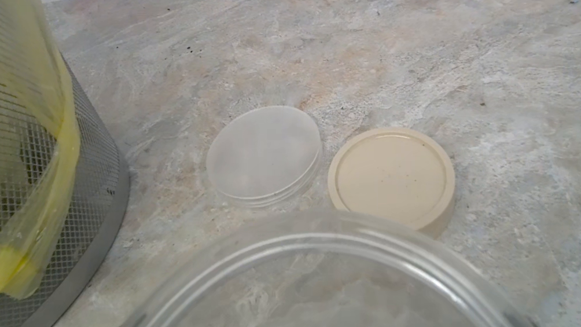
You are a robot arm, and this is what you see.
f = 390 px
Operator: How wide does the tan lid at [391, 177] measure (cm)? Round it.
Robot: 8 centimetres, roughly.
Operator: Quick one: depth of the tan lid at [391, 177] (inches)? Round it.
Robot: Looks like 10 inches.
